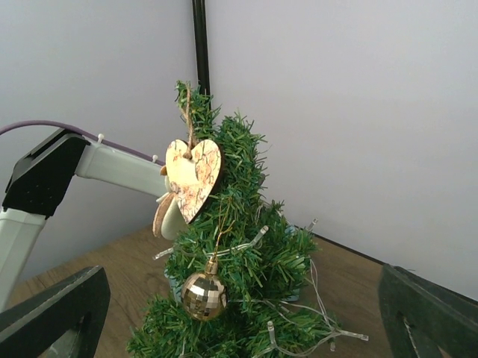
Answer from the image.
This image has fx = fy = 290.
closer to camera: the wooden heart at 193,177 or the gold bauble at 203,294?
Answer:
the gold bauble
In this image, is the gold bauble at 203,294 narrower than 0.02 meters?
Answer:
no
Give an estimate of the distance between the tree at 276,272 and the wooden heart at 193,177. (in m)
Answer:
approximately 0.130 meters
